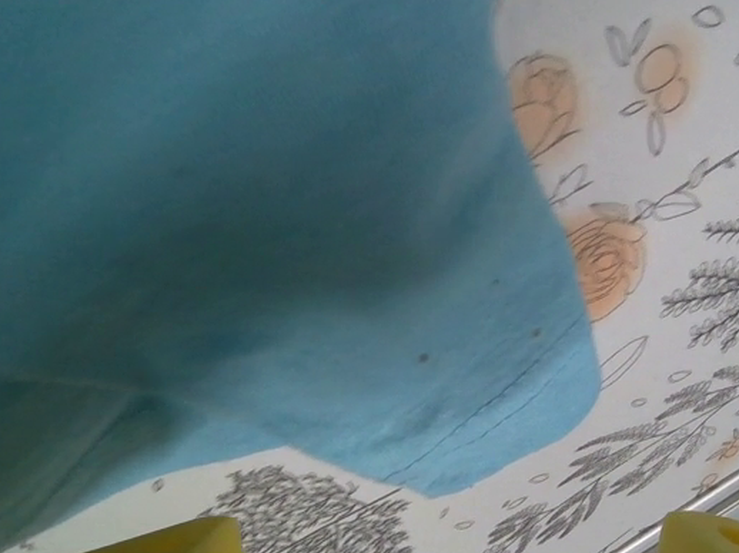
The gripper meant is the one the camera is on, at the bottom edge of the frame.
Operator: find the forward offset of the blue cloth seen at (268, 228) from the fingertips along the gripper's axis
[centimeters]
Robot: ~2.2 centimeters.
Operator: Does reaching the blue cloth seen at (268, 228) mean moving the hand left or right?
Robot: Left.
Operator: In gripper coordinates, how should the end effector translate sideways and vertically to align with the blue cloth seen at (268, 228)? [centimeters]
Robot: 3.1 centimeters to the left, 4.7 centimeters up.
